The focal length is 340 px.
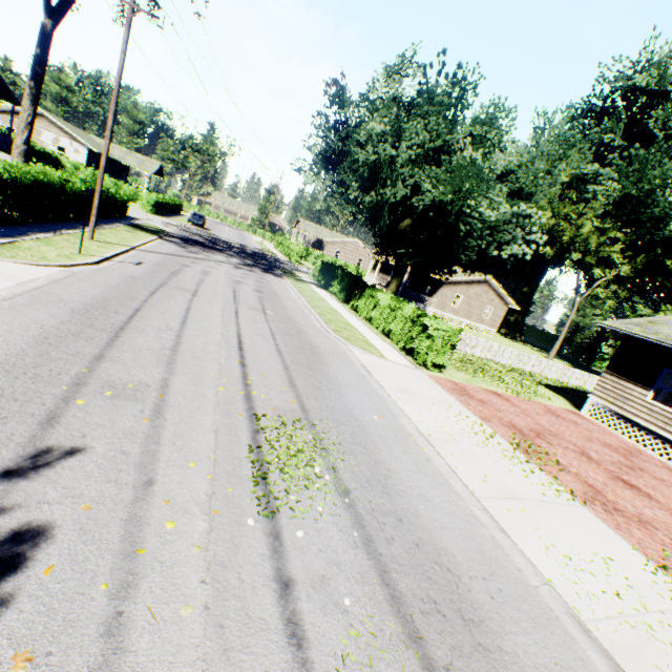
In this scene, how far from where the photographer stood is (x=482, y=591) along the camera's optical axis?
4.22 m

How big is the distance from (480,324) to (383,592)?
41.9 meters

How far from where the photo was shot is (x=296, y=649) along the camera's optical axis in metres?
2.93

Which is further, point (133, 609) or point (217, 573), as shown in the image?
point (217, 573)

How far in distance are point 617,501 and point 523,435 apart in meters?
2.70

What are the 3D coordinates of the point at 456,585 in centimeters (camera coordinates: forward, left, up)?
(417, -149, -310)

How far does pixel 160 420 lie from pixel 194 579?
8.52 feet

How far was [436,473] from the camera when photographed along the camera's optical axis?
654cm

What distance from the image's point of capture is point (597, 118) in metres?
49.1

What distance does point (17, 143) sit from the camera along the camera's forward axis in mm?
16438

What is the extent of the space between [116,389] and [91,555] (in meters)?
3.03

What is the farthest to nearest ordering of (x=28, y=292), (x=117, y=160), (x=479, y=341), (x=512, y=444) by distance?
1. (x=117, y=160)
2. (x=479, y=341)
3. (x=512, y=444)
4. (x=28, y=292)

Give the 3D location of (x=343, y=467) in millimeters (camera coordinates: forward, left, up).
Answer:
(5656, -133, -2218)

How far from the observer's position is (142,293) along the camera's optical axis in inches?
414

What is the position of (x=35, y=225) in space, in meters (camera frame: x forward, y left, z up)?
(13.58, 12.16, 4.48)

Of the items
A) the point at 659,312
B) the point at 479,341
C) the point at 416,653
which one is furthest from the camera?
the point at 659,312

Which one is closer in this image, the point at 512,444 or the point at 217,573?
the point at 217,573

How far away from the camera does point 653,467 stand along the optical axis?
12.4m

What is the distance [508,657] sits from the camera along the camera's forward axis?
353 centimetres

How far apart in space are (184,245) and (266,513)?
2367 centimetres

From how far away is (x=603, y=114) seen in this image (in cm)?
4809

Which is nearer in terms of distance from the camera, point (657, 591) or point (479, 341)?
point (657, 591)

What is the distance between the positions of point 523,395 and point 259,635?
16.7 m
